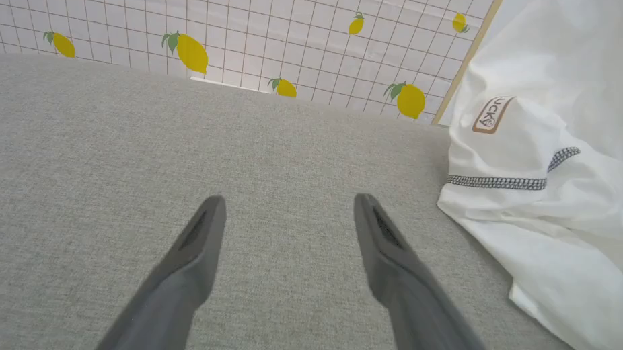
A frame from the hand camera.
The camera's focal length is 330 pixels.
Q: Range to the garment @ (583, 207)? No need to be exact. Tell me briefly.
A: The garment @ (583, 207) sits about 0.23 meters away.
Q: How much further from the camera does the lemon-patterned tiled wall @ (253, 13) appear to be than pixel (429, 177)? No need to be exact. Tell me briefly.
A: My estimate is 0.47 meters.
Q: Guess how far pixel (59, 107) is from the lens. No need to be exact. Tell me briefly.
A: Close to 0.25 meters.
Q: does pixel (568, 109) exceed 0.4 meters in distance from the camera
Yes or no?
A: No
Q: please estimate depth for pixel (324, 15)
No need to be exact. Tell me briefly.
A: The camera is 0.78 meters from pixel (324, 15).
